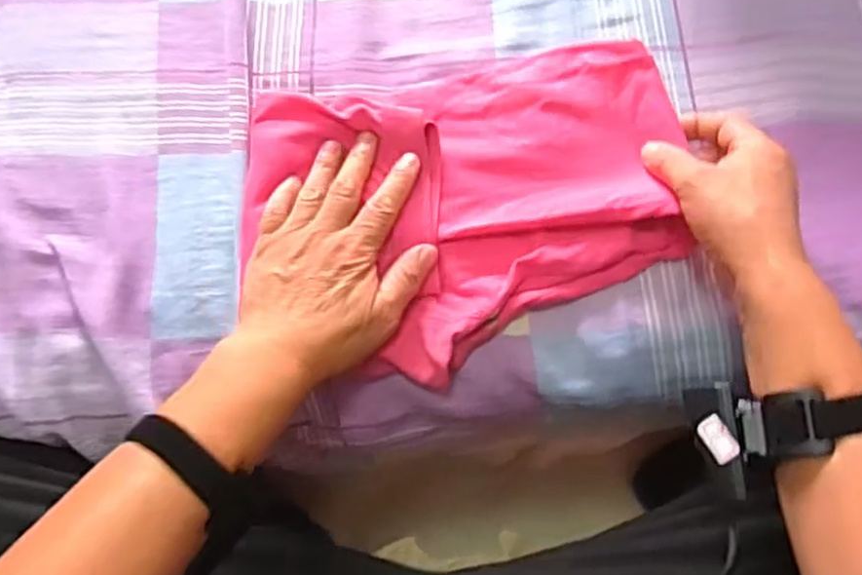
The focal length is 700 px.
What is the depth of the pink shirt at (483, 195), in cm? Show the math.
Edges: (241, 240), (692, 240)
Real size ≈ 33.7 cm
Apparent size = 692 - 241 = 451 px
Depth = focal length * real size / apparent size = 700 * 33.7 / 451 = 52.3 cm
